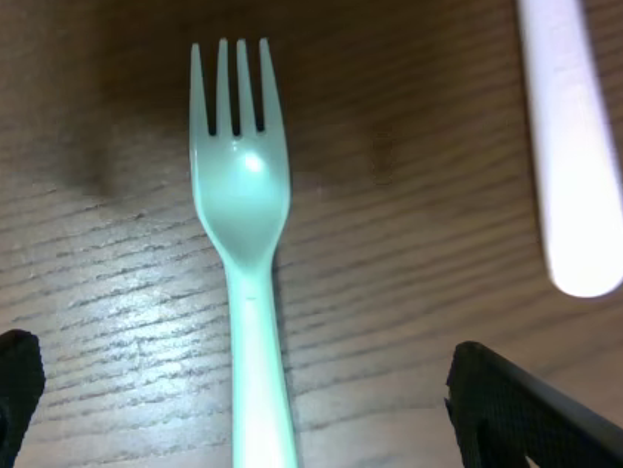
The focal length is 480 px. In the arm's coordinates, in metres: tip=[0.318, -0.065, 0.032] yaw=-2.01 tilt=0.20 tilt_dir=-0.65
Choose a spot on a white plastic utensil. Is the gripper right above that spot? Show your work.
White plastic utensil: pixel (586, 222)
Spot straight below the gripper: (235, 296)
Gap right in the picture ≈ 0.098 m
Gap up in the picture ≈ 0.020 m
Picture right, in the arm's axes = (cos(yaw), sin(yaw)) = (cos(-2.01), sin(-2.01)) = (-0.425, -0.905)
Picture up, in the arm's axes = (-sin(yaw), cos(yaw)) = (0.905, -0.425)
Move = gap right × picture right + gap up × picture up = 0.098 × (-0.425, -0.905) + 0.020 × (0.905, -0.425) = (-0.024, -0.097) m
Goal = tip + move = (0.318, -0.065) + (-0.024, -0.097) = (0.294, -0.162) m
Length of the move = √((-0.024)² + (-0.097)²) = 0.100 m
Lined up (within 0.02 m)? 0.100 ≥ 0.02, so no
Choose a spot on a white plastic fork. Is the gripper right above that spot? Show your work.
White plastic fork: pixel (237, 163)
Spot straight below the gripper: (235, 296)
Gap right in the picture ≈ 0.001 m
Gap up in the picture ≈ 0.036 m
Picture right, in the arm's axes = (cos(yaw), sin(yaw)) = (cos(-2.01), sin(-2.01)) = (-0.425, -0.905)
Picture up, in the arm's axes = (-sin(yaw), cos(yaw)) = (0.905, -0.425)
Move = gap right × picture right + gap up × picture up = 0.001 × (-0.425, -0.905) + 0.036 × (0.905, -0.425) = (0.032, -0.016) m
Goal = tip + move = (0.318, -0.065) + (0.032, -0.016) = (0.350, -0.081) m
Length of the move = √(0.032² + (-0.016)²) = 0.036 m
Lined up (within 0.02 m)? 0.036 ≥ 0.02, so no
